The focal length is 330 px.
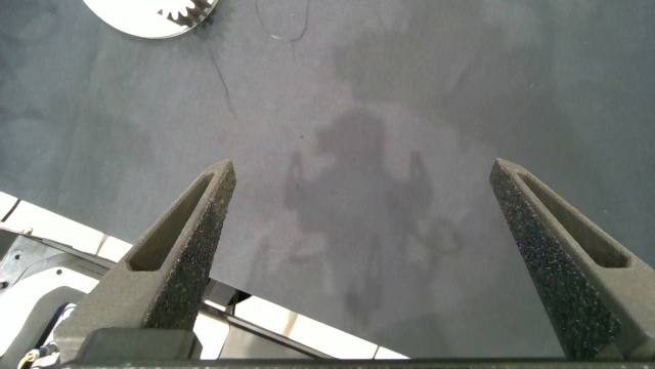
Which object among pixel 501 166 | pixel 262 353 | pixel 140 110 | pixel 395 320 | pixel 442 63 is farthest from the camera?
pixel 262 353

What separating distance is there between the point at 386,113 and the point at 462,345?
24.0 centimetres

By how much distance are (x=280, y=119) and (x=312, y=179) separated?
2.40 inches

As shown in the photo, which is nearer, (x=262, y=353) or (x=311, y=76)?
(x=311, y=76)

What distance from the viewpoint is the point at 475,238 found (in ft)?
1.00

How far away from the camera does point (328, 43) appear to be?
0.921 feet

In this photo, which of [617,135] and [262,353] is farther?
[262,353]

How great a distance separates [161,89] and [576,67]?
357mm

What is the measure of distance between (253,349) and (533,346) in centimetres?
30.1

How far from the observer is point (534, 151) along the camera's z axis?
288 mm

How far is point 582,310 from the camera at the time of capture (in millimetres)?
78

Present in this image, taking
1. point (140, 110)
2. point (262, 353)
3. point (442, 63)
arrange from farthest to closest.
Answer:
point (262, 353)
point (140, 110)
point (442, 63)

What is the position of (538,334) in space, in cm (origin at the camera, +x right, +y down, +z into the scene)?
(20.1, 14.5, 32.0)

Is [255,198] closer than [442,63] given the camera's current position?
No

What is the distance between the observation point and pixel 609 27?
0.872 ft

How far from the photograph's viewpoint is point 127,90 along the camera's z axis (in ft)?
0.98

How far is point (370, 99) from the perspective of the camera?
0.29m

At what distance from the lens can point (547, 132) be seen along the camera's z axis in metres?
0.28

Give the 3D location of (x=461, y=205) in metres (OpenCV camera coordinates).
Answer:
(0.117, 0.019, 0.301)

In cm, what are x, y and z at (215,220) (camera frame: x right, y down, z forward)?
(-3.8, 1.2, 10.7)

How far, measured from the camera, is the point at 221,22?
0.927 ft

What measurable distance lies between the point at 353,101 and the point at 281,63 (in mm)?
70

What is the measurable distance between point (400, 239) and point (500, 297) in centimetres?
11.3
